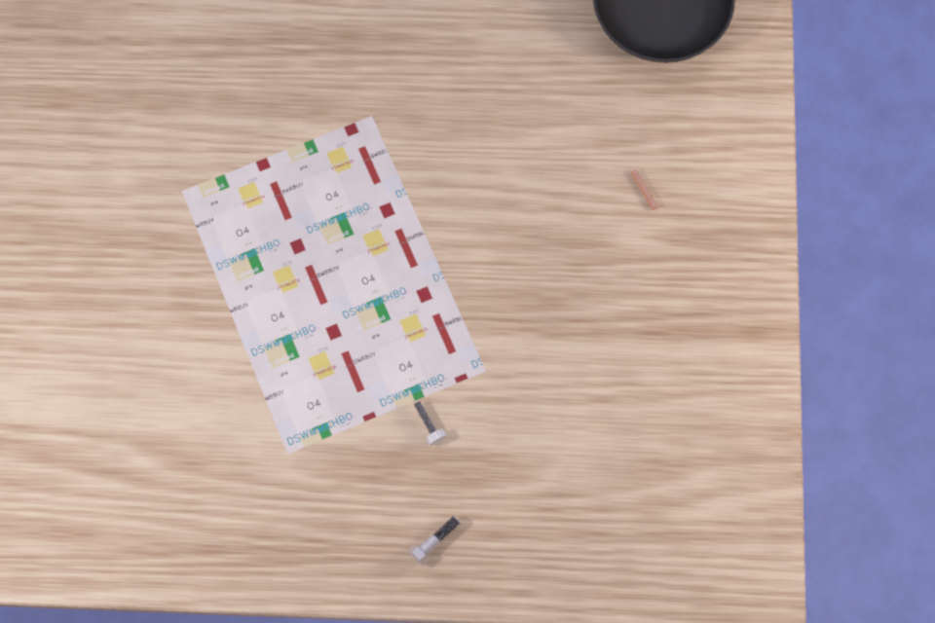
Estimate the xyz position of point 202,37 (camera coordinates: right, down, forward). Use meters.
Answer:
(-0.280, -0.289, 1.624)

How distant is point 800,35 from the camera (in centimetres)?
249.2

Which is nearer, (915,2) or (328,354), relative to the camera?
(328,354)

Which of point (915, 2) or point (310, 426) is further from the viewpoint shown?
point (915, 2)

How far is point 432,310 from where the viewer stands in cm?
153.8

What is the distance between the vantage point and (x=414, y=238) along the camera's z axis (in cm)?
155.9

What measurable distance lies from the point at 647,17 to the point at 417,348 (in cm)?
43.3

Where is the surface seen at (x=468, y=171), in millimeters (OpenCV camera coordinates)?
(2, -143, 1579)

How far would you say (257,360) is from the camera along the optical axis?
1.524m

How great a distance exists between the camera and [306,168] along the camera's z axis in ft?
5.187

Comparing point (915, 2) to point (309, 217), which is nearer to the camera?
point (309, 217)

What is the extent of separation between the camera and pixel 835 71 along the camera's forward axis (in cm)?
247.4

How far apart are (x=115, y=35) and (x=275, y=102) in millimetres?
188

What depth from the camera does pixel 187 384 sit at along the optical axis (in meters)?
1.518

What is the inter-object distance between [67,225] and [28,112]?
0.439 ft

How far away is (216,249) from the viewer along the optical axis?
1.557 metres

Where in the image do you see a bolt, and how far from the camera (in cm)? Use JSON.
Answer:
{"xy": [434, 433], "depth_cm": 148.4}

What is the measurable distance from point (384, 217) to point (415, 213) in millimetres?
32
